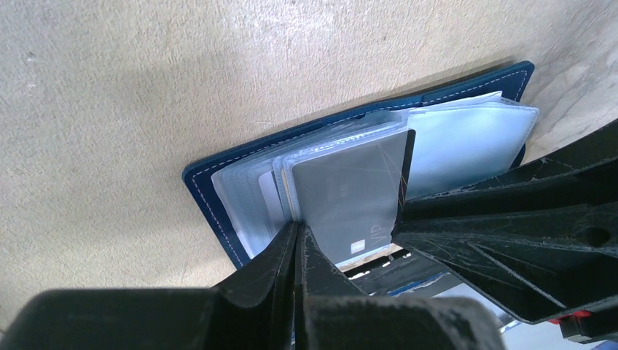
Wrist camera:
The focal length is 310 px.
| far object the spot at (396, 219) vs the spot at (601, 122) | The spot at (601, 122). |
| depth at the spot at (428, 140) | 14.3 cm. |
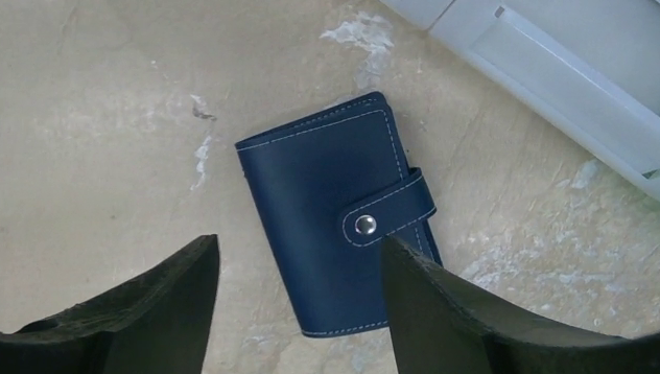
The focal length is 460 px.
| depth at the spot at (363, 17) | 21.1 cm. |
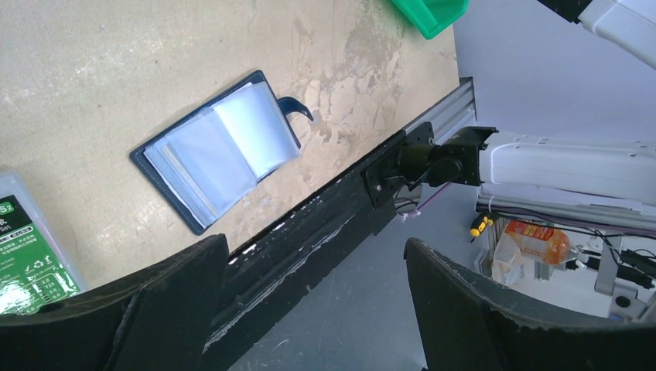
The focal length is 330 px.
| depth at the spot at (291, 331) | 43.8 cm. |
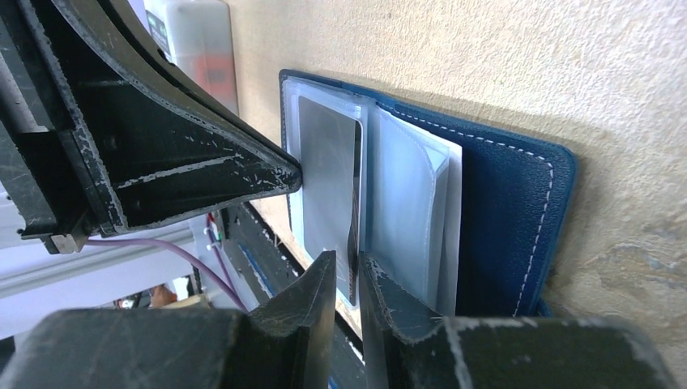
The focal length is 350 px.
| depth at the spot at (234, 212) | 38.0 cm. |
